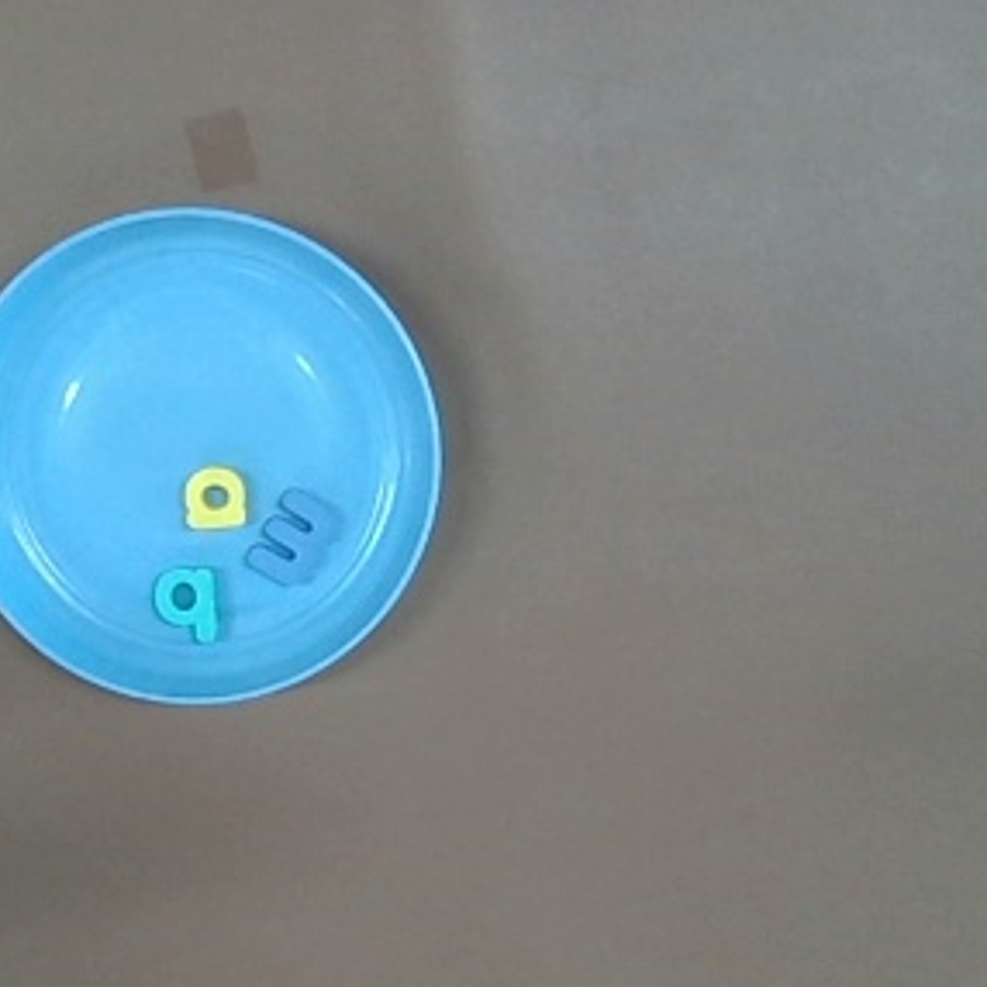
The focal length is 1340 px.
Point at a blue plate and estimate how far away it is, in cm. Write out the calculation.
Location: (194, 464)
Opposite edges: (193, 208), (193, 702)
Size in the image = 702 − 208 = 494 px
Actual size ≈ 19.8 cm
Depth = focal length × actual size / size in the image = 1340 × 19.8 / 494 = 53.7 cm
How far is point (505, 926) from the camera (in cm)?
58.4
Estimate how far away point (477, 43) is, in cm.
53.5
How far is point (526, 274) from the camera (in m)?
0.547
